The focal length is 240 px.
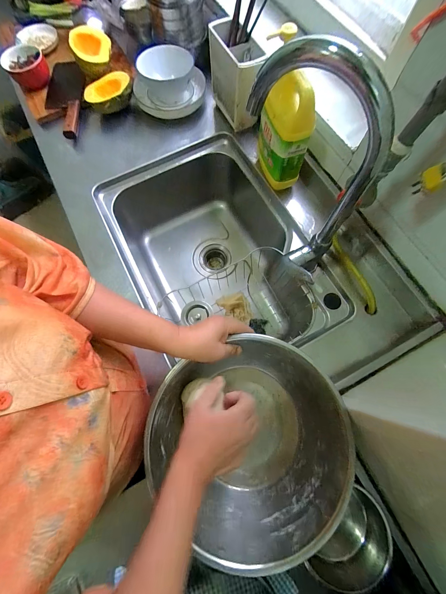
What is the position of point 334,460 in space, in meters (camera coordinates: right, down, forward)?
(0.175, 0.257, 0.382)

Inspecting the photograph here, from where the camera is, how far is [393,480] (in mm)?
411

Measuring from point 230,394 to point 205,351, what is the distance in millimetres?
74

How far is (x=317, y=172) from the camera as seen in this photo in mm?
591

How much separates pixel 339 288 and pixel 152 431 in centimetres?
48.3

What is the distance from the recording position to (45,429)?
0.21m

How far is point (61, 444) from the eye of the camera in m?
0.21

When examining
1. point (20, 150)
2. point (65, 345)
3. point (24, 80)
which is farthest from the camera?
point (20, 150)

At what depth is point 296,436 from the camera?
18.33 inches

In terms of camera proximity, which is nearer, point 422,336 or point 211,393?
point 211,393

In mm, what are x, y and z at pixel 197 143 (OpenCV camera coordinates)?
(-73, -442, 700)

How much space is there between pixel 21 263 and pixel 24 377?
0.499 feet

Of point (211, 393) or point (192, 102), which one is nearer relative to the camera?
point (211, 393)

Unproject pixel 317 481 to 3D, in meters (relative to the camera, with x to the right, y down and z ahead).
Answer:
(0.148, 0.291, 0.383)

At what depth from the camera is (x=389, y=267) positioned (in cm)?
52.3

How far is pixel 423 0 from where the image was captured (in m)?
0.39

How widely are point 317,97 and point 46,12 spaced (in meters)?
0.94

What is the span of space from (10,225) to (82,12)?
906mm

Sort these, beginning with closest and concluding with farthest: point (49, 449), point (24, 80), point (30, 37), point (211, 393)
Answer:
point (49, 449) → point (211, 393) → point (24, 80) → point (30, 37)

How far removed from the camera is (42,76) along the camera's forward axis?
2.321 feet

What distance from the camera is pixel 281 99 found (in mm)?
456

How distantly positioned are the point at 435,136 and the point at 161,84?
2.183 ft

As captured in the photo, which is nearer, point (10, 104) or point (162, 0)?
point (162, 0)
